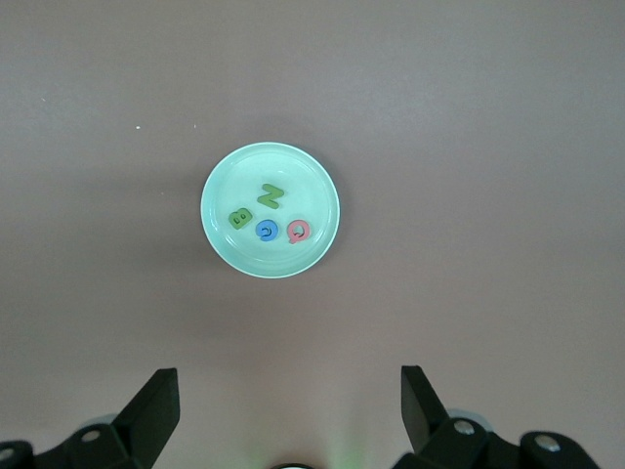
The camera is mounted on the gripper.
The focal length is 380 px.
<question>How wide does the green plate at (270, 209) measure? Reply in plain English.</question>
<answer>About 0.197 m.</answer>
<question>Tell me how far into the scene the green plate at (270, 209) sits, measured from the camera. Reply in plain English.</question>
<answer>Around 0.561 m.</answer>
